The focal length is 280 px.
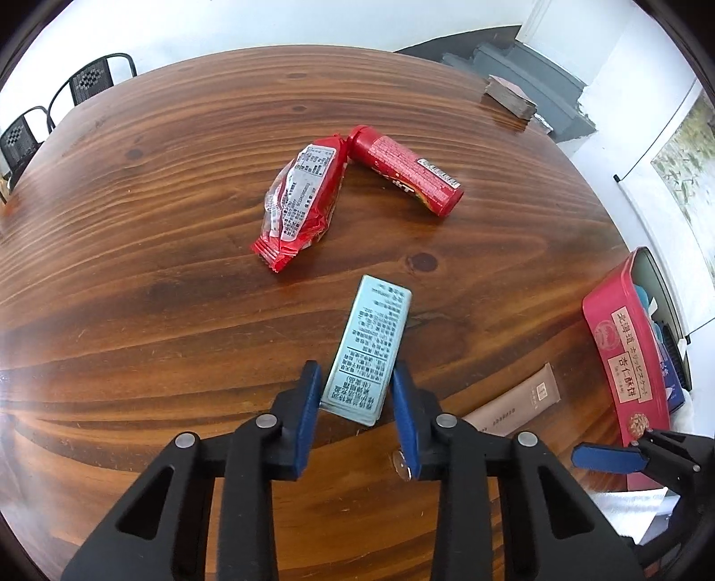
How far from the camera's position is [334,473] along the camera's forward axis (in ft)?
0.36

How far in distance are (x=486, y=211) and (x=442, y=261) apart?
8.0 centimetres

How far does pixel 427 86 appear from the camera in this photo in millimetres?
317

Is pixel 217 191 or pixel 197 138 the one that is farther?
pixel 197 138

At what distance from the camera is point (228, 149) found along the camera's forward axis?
0.604 ft

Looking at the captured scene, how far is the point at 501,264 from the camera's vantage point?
0.18 metres

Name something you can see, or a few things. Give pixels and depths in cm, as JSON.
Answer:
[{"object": "red cylinder", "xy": [405, 166], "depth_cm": 16.4}, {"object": "red snack packet", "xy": [298, 204], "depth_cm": 13.9}, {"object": "light blue printed box", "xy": [368, 339], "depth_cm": 11.5}]

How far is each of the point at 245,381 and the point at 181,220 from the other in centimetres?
11.4

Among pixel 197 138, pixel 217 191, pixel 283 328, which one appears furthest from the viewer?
pixel 197 138

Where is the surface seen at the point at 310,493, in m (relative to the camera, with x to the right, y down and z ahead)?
(-0.020, 0.092, 0.103)

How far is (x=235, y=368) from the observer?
12.2 centimetres

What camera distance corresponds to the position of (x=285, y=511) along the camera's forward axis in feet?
0.32

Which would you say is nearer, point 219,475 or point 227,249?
point 219,475

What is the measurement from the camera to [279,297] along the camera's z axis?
0.14 metres

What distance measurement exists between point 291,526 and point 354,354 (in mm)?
92

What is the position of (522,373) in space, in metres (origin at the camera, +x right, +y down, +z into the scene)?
(0.109, 0.049, 0.148)

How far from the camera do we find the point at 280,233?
0.14 metres

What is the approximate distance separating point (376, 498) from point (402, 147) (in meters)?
0.21
